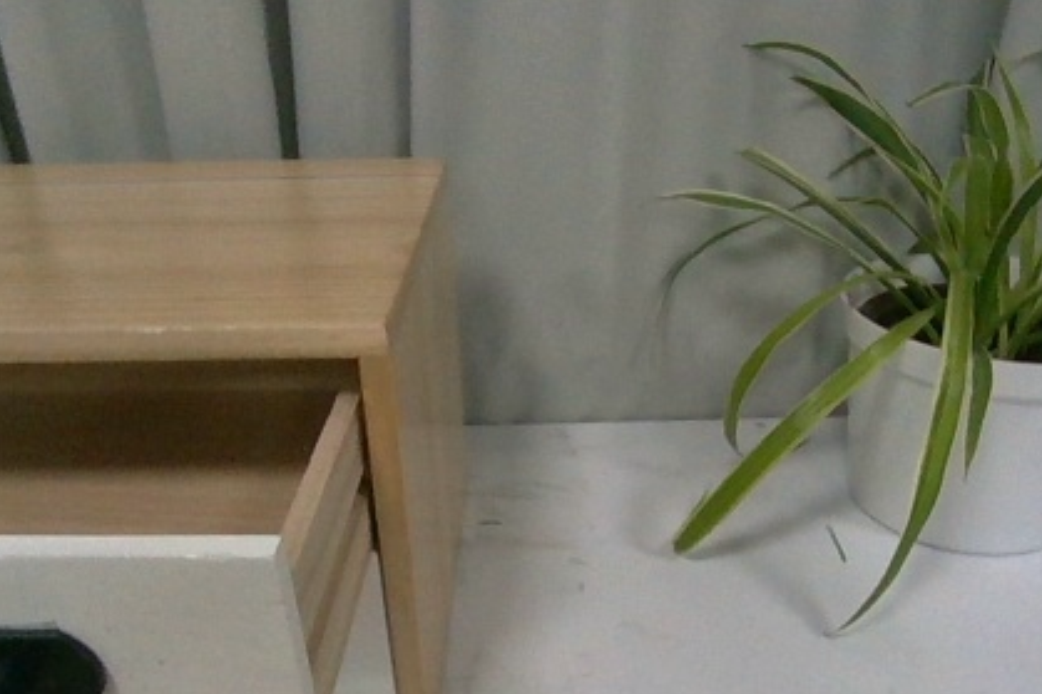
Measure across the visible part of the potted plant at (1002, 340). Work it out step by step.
Physical size ≈ 27.9 cm
Opposite edges: (1001, 551), (1004, 61)
Size in pixels = sqrt((1004 - 1001)^2 + (551 - 61)^2) = 490 px
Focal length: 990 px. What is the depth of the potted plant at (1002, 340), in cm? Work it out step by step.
Distance = focal length * physical size / size in pixels = 990 * 27.9 / 490 = 56.4 cm
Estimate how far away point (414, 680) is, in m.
0.41
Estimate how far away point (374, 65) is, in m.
0.57
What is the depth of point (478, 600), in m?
0.54
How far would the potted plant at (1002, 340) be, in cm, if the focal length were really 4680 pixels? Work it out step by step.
Distance = focal length * physical size / size in pixels = 4680 * 27.9 / 490 = 266.5 cm
